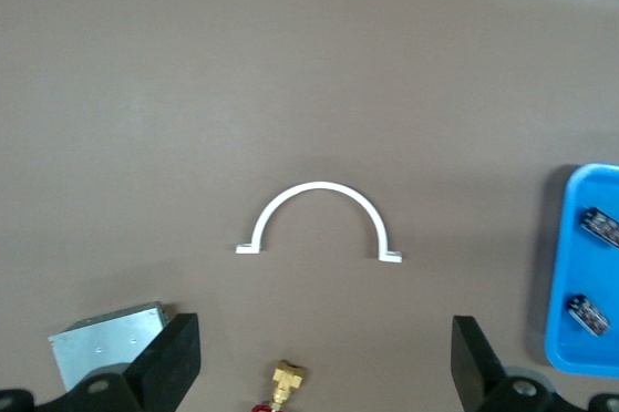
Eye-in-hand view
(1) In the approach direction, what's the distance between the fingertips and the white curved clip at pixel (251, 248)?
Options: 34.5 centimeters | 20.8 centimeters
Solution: 34.5 centimeters
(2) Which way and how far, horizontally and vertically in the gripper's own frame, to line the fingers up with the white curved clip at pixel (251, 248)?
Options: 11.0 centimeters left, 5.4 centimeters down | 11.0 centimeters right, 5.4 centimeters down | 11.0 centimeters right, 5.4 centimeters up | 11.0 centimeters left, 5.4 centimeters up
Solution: 11.0 centimeters left, 5.4 centimeters down
